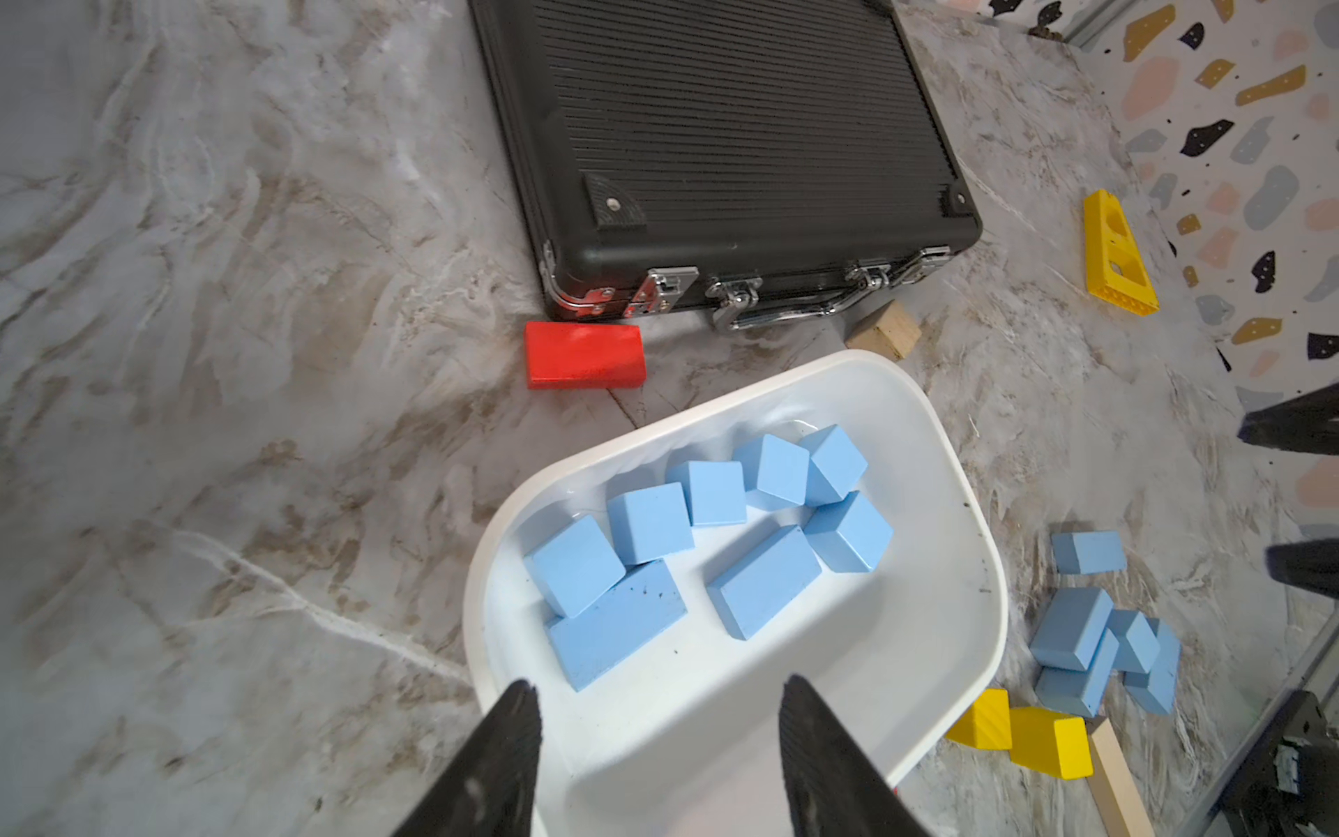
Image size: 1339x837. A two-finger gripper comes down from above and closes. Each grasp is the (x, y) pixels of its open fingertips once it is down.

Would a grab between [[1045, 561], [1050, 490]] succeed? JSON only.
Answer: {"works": false, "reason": "slips"}

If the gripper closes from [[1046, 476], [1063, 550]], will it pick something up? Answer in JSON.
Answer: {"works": false, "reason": "finger_hits_object"}

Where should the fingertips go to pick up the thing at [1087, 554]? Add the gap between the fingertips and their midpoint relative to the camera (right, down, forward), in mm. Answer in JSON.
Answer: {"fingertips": [[1073, 520], [1089, 587]], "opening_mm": 48, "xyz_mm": [331, 90, 370]}

